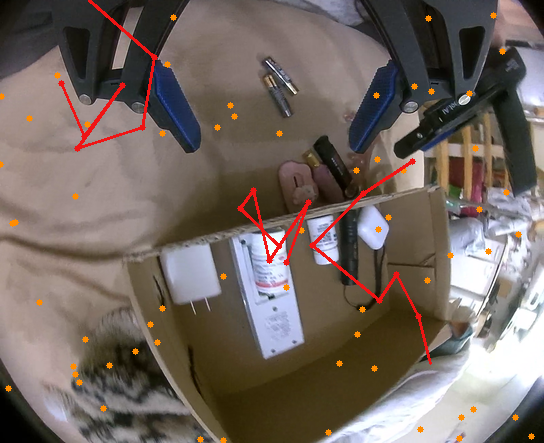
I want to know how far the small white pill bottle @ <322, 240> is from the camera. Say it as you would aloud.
Nineteen centimetres.
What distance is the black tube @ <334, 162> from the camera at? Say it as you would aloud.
Twenty centimetres.
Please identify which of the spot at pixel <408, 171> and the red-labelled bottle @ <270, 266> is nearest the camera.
The red-labelled bottle @ <270, 266>.
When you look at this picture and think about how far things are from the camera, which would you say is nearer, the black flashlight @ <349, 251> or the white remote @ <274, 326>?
The white remote.
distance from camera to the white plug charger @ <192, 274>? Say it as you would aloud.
Fourteen centimetres.
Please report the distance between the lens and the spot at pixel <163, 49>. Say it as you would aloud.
Eleven centimetres.
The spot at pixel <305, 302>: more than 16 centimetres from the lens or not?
Yes.
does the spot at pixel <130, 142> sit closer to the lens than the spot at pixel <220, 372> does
Yes.
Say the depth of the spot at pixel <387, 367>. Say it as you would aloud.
Fifteen centimetres.
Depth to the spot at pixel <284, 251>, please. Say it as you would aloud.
Fifteen centimetres.
